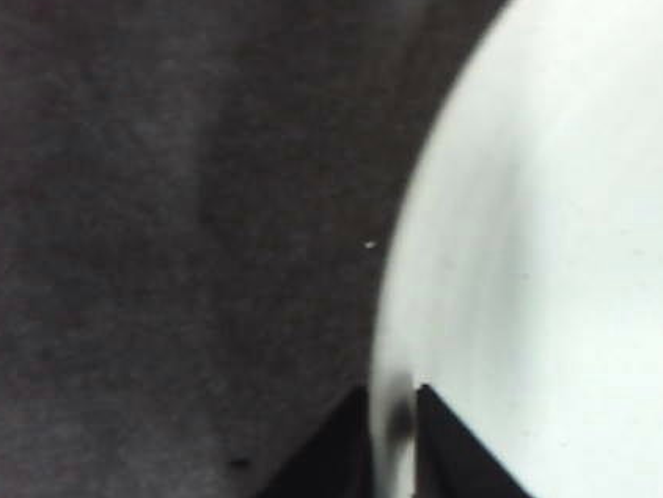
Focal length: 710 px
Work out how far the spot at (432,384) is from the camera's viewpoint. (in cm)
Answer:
The spot at (432,384) sits about 13.2 cm away.
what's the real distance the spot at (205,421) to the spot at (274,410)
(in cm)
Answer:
Around 1.3 cm, point to point.
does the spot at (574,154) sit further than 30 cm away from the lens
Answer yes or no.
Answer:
No.
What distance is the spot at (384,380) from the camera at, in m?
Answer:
Roughly 0.133 m from the viewpoint.
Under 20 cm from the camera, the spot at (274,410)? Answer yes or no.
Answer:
Yes.
